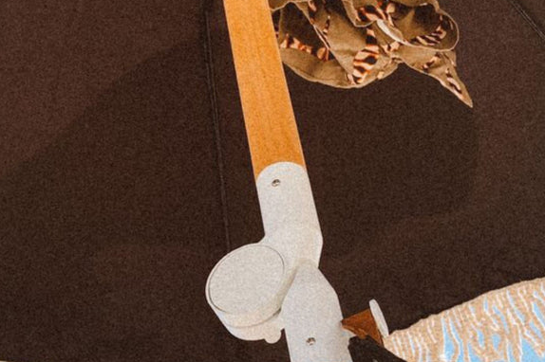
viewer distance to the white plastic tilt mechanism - 111.6 cm
